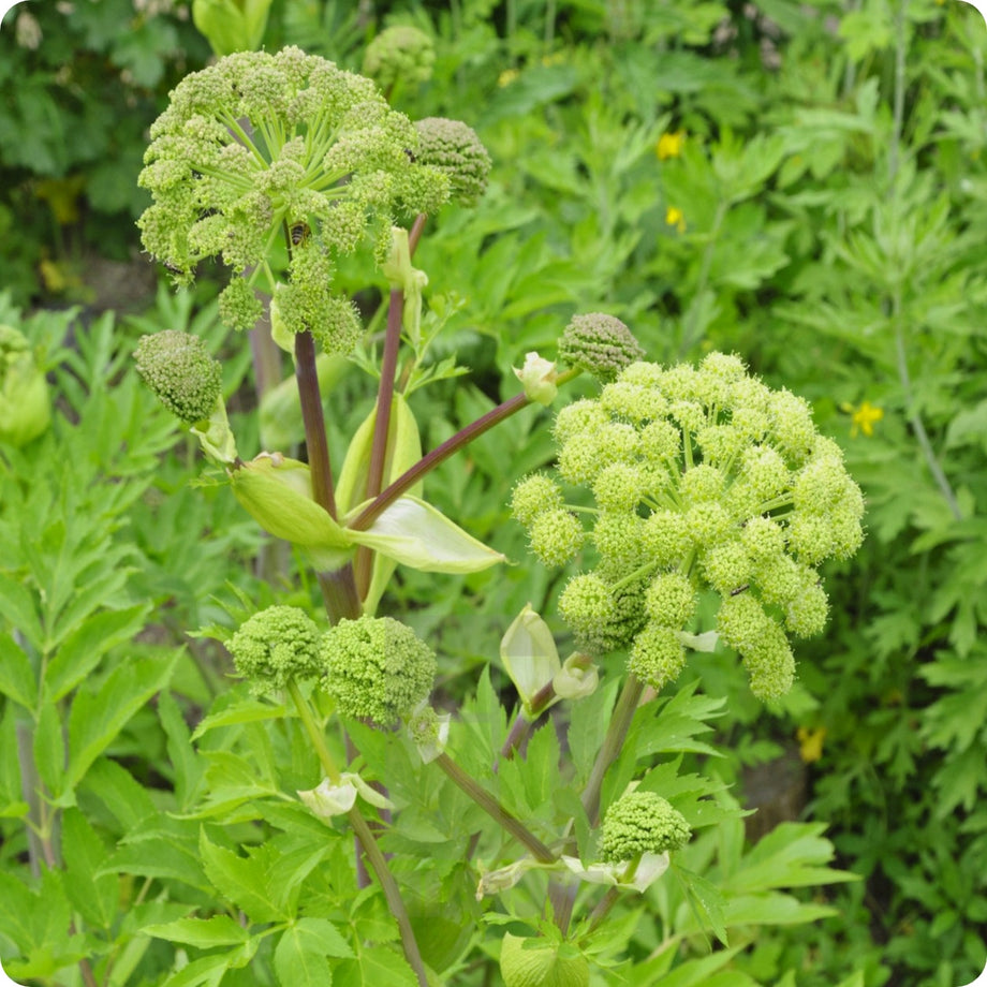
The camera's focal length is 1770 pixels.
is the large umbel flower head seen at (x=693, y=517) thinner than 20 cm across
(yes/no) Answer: Yes.
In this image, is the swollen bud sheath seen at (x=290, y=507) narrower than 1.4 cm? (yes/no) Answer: No.
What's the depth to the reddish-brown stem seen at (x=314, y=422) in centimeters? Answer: 80.8
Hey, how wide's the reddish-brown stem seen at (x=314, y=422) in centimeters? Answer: 0.9
